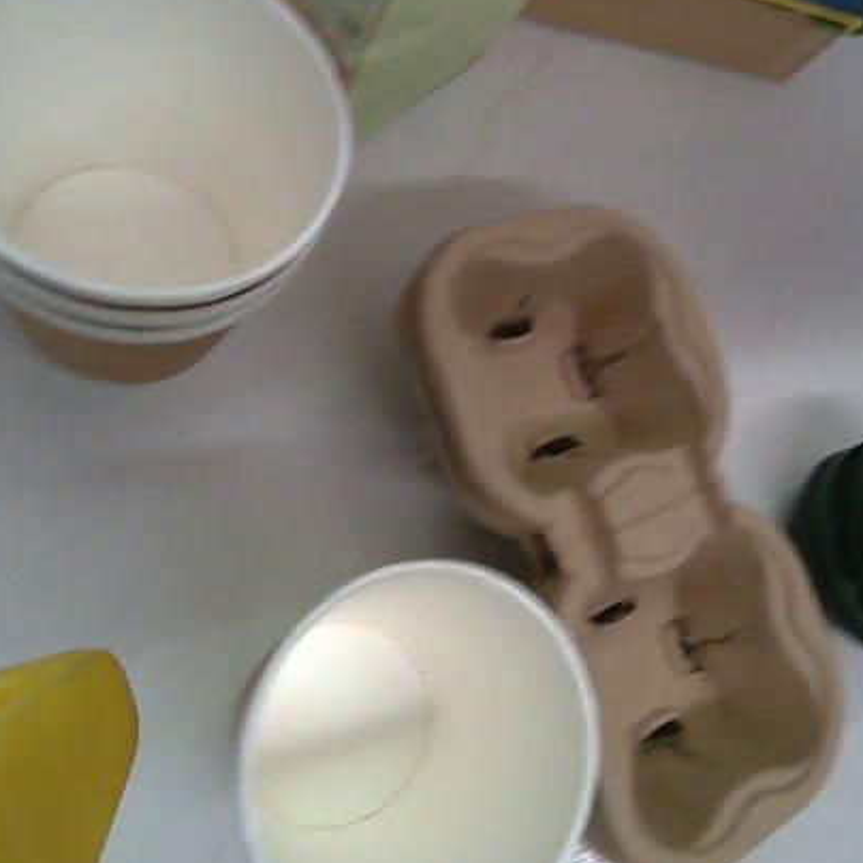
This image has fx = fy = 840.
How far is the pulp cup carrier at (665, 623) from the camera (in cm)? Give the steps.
Actual span ≈ 21.0 cm
Edges: (508, 220), (753, 849)
Apparent span = √((753 − 508)² + (849 − 220)²) = 675 px
Distance from the camera = focal length × actual span / apparent span = 840 × 21.0 / 675 = 26.1 cm
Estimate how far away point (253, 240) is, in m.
0.26
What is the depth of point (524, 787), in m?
0.23
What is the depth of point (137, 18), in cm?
20.4
